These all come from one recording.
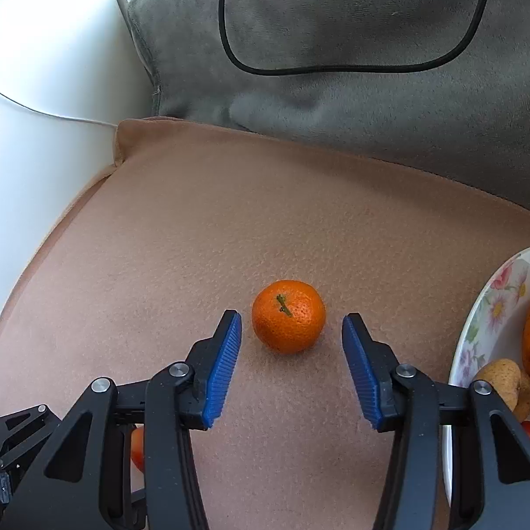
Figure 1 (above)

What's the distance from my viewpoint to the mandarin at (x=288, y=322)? The depth is 4.7 inches.
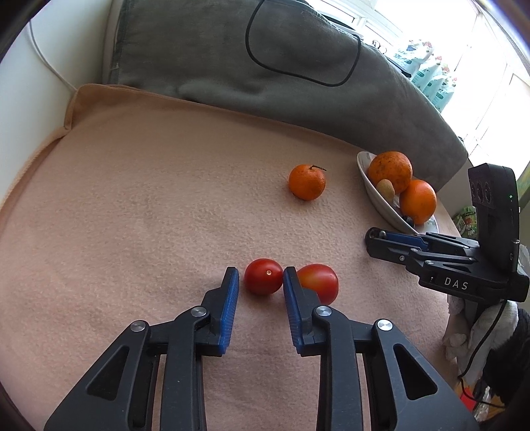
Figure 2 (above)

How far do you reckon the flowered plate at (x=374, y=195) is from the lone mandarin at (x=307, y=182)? It's about 3.9 inches.
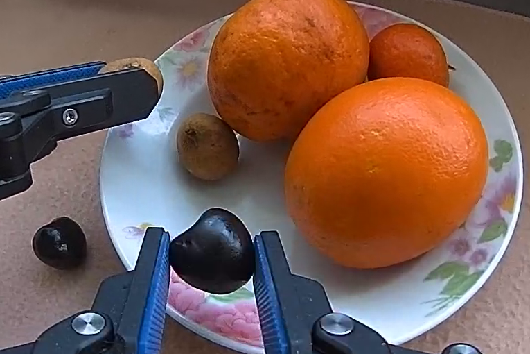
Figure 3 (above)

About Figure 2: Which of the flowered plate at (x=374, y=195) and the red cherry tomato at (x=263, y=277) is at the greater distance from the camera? the flowered plate
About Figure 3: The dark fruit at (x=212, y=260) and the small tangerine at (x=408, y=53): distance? Approximately 4.5 inches.
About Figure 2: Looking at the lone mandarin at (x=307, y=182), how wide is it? About 1.5 inches.
